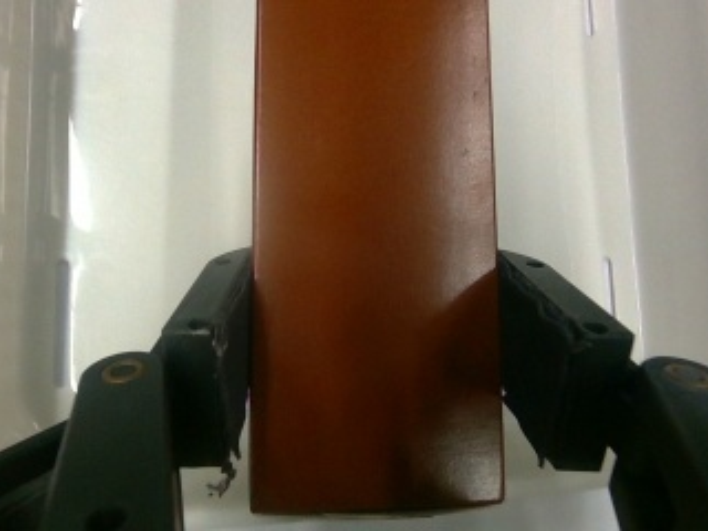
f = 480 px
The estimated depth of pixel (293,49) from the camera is 8 centimetres.
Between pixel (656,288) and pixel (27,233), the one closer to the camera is pixel (27,233).
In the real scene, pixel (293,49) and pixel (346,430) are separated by 6 centimetres, point to point.
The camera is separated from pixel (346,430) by 8 centimetres.
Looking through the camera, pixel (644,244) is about 17 centimetres away.
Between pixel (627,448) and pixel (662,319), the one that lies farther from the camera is pixel (662,319).
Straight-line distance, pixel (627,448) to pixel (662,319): 11 centimetres.
